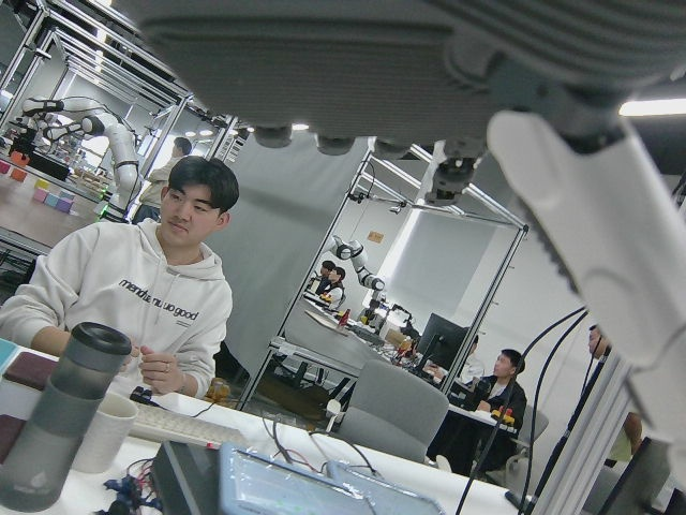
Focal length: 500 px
Query: Which of these is closer to the viewer: the spot at x=341, y=189 or the spot at x=197, y=182?
Result: The spot at x=197, y=182, I think.
Query: which one closer to camera, the spot at x=203, y=350 or the spot at x=163, y=370?
Result: Pretty sure it's the spot at x=163, y=370.
Query: What depth does the camera see the spot at x=206, y=163 at?
Result: I'd estimate 1.3 meters.
Query: How far does the camera sit from the spot at x=66, y=260?
Result: Looks like 1.3 meters.
Query: how far the spot at x=197, y=182 from the spot at x=341, y=189
Result: Roughly 1.2 meters.
Query: Does the gap between the lens and the spot at x=612, y=252 exceed 0.2 meters?
Result: nope
